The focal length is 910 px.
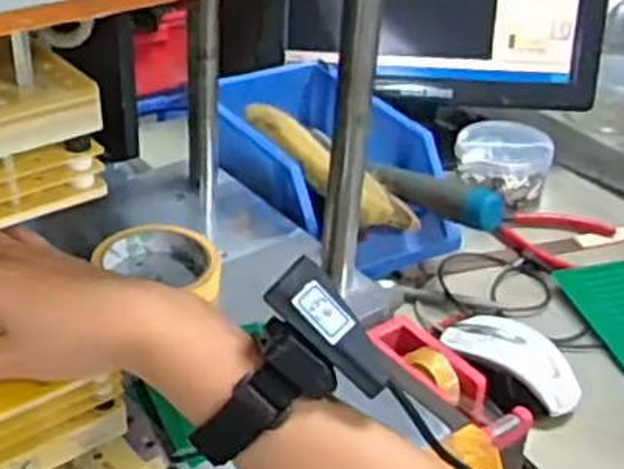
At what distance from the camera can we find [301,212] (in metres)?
0.752

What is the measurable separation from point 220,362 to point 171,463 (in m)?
0.135

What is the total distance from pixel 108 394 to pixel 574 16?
2.259 ft

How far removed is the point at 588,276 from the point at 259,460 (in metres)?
0.494

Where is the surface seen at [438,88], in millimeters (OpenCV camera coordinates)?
(134, -155, 993)

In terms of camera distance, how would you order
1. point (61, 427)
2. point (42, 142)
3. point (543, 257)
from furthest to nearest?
point (543, 257)
point (61, 427)
point (42, 142)

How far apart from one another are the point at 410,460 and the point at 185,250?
1.068 ft

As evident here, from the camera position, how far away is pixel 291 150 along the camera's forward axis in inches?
31.44

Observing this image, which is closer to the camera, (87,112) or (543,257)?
(87,112)

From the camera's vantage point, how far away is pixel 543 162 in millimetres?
947

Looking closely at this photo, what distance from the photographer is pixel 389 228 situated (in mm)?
757

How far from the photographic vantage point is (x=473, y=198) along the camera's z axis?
0.755 meters

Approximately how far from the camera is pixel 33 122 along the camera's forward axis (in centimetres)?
37.0

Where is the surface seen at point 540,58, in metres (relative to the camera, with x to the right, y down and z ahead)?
(0.237, -0.181, 0.970)

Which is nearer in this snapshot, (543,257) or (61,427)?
(61,427)

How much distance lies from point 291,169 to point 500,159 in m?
0.304

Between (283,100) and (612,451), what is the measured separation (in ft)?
1.461

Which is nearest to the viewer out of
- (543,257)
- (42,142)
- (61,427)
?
(42,142)

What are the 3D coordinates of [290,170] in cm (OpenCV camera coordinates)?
(-1.8, -5.2, 75.7)

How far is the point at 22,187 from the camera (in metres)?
0.388

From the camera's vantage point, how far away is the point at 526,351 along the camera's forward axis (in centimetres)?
69.6

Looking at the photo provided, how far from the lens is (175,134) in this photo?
810 mm
